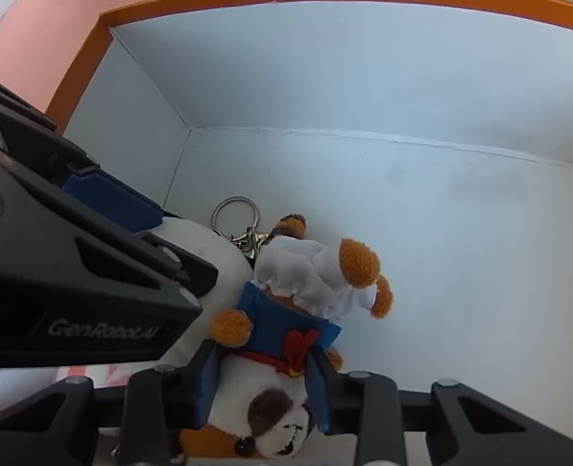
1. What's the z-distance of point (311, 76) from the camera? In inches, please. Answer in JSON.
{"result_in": 7.9}
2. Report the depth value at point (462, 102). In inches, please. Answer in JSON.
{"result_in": 7.4}
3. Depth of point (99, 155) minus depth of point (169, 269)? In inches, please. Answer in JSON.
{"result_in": 3.2}
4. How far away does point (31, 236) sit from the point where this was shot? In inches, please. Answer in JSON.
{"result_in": 2.5}
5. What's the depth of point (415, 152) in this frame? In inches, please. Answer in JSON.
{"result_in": 9.1}
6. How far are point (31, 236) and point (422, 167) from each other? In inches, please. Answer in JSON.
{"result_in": 8.3}
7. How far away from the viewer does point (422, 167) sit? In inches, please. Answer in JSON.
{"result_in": 8.9}
